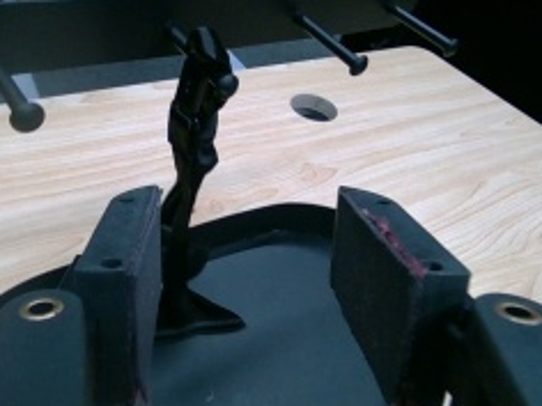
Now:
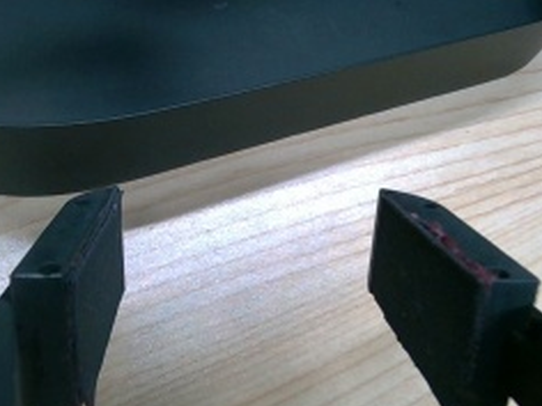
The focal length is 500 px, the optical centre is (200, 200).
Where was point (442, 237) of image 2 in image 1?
on the gripper
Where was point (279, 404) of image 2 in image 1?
out of view
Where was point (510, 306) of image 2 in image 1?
on the gripper
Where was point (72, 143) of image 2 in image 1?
out of view
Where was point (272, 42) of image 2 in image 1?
out of view
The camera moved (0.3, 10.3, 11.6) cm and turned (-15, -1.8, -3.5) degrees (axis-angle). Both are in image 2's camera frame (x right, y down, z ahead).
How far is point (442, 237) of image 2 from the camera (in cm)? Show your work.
Same point in image 1: it moves with the camera, so can't triangulate
Depth by eye ≈ 7.8 cm
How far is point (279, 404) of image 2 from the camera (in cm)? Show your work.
Same point in image 1: out of view, so can't triangulate
Depth by eye ≈ 11.5 cm
